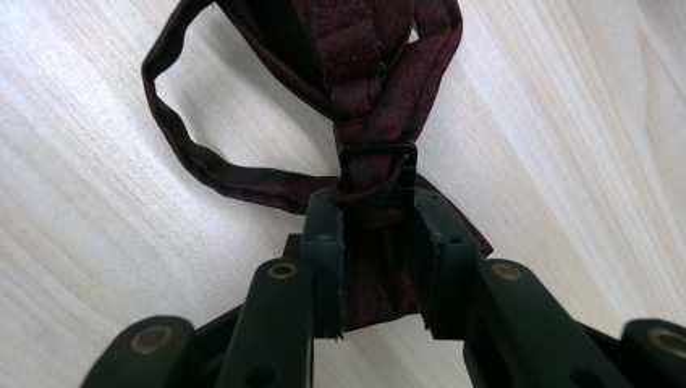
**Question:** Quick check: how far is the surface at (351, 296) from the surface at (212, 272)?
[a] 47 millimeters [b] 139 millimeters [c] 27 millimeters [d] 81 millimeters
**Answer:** [a] 47 millimeters

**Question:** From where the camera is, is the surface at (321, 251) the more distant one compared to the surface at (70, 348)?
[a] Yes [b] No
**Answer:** [b] No

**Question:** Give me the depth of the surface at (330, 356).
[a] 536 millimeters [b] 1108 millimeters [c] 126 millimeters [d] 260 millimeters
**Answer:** [c] 126 millimeters

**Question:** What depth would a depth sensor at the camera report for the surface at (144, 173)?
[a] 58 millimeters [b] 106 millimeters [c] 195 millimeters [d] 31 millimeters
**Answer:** [b] 106 millimeters

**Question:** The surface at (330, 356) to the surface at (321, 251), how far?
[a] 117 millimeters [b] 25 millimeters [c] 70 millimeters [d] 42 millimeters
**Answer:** [c] 70 millimeters

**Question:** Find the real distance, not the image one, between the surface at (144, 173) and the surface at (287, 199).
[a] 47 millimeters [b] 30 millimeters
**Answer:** [a] 47 millimeters

